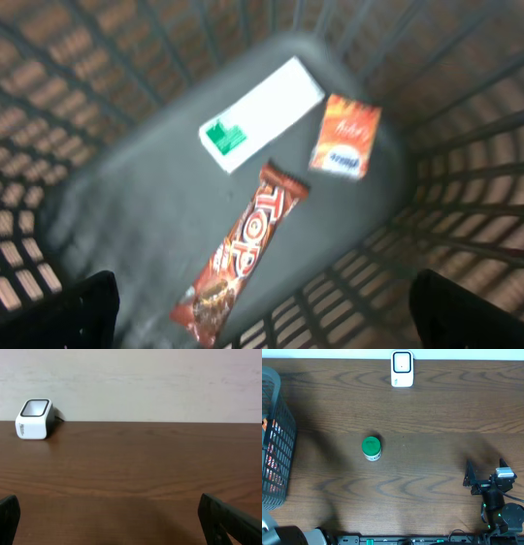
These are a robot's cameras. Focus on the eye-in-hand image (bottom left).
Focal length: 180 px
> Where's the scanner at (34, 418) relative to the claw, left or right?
Easy: left.
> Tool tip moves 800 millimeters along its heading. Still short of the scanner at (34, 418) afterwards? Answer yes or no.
No.
